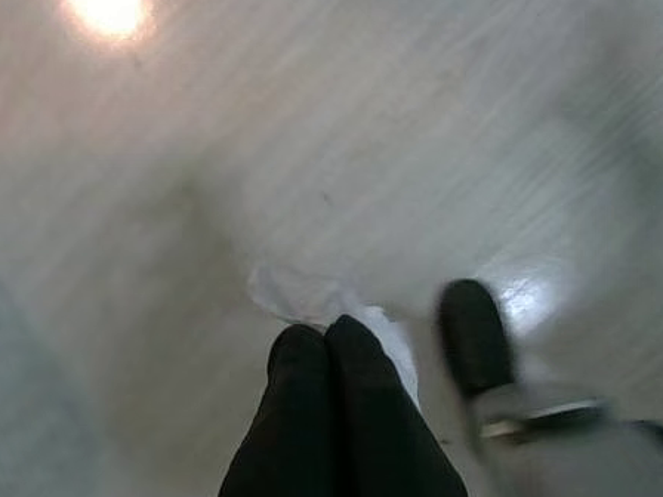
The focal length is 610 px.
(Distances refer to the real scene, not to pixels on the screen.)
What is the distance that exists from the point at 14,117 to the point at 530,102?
1.942 ft

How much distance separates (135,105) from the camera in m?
0.69

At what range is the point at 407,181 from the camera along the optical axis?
642mm

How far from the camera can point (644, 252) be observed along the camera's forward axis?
611 millimetres

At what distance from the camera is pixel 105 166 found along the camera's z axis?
690mm

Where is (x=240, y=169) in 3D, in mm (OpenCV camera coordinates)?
(-101, -87, 666)

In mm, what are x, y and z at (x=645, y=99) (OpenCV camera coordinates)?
(303, -143, 615)

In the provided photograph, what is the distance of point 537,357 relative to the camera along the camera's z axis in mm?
619

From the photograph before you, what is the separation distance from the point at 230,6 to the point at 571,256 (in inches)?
17.77

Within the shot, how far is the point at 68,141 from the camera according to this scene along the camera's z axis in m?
0.70

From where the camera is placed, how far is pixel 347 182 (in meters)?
0.65

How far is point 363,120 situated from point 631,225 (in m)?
0.28

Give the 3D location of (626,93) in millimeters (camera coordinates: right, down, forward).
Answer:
(286, -150, 617)

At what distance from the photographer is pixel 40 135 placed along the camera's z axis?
27.76 inches

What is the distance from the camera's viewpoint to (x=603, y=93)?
0.62 m

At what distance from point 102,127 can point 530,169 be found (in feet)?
1.56

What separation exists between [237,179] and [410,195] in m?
0.19

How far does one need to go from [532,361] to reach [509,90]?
0.27 metres
